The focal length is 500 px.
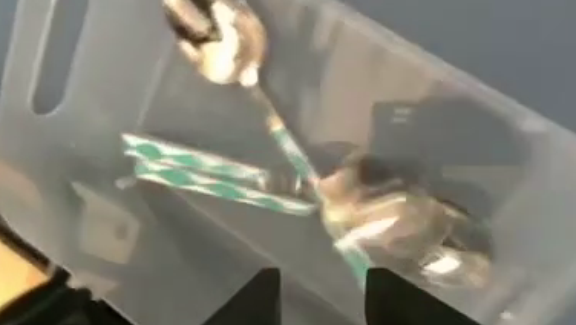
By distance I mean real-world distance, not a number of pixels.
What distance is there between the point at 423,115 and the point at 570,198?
0.065 metres

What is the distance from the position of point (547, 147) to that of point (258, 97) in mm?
123

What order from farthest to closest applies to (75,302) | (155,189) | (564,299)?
(155,189)
(564,299)
(75,302)

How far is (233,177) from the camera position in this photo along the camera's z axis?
0.246m

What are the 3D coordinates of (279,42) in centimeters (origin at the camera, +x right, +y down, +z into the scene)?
(-0.4, -5.3, 22.4)

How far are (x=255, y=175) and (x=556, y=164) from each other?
0.424 ft

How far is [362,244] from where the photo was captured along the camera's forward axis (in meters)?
0.227

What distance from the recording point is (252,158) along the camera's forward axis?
240 millimetres

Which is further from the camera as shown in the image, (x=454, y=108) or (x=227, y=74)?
(x=227, y=74)

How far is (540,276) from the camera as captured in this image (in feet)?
0.670

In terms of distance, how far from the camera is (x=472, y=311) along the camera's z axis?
0.216 metres

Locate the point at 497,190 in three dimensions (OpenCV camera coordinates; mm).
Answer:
(85, 12, 203)

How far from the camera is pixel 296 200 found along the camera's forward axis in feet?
0.773

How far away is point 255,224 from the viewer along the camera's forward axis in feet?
0.810

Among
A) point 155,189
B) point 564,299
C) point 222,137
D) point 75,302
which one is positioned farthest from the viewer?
point 155,189

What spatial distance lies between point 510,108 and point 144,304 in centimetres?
17.0

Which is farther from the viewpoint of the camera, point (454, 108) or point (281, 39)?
point (281, 39)

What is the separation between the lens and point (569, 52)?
18.5cm

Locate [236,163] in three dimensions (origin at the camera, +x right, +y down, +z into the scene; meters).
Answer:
(-0.025, 0.001, 0.244)

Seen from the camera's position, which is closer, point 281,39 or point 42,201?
point 281,39

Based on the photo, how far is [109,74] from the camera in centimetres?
26.2

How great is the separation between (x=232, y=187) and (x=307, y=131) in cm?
4.9

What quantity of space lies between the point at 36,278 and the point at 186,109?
0.148 metres
